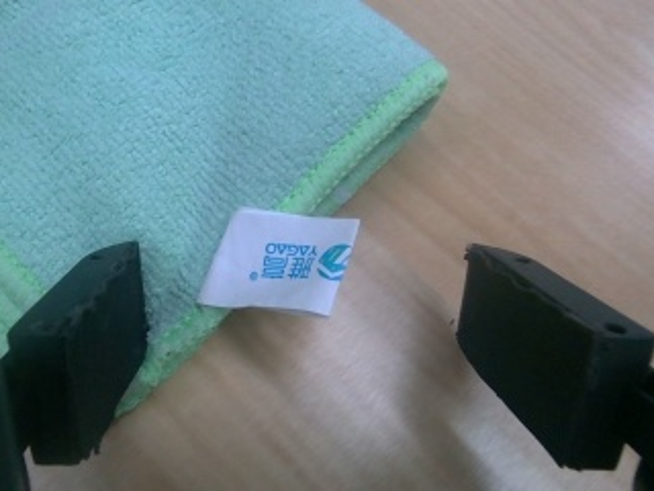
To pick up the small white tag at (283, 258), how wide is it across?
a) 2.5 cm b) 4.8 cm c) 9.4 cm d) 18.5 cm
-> a
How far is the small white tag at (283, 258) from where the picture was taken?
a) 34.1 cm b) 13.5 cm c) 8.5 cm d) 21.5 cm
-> c
